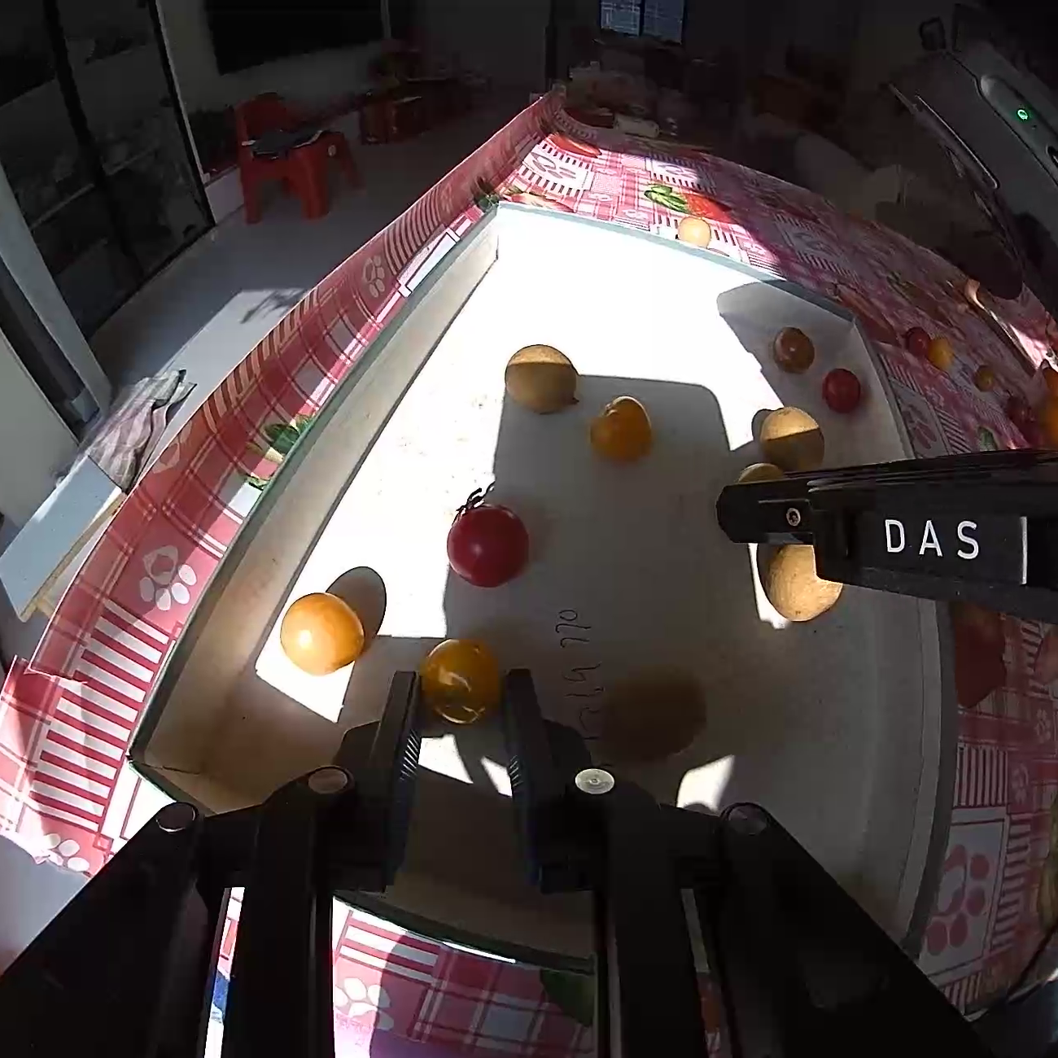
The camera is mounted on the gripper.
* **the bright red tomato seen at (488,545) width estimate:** 0.9 inches
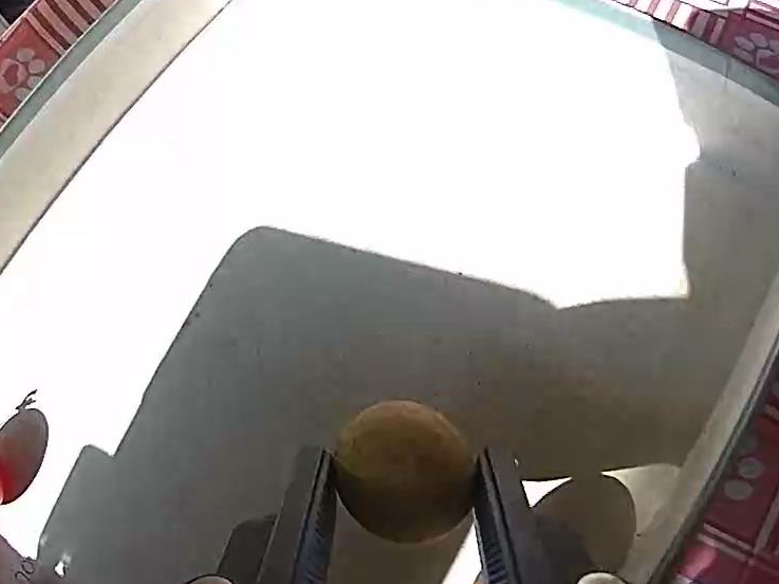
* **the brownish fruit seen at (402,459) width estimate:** 1.0 inches
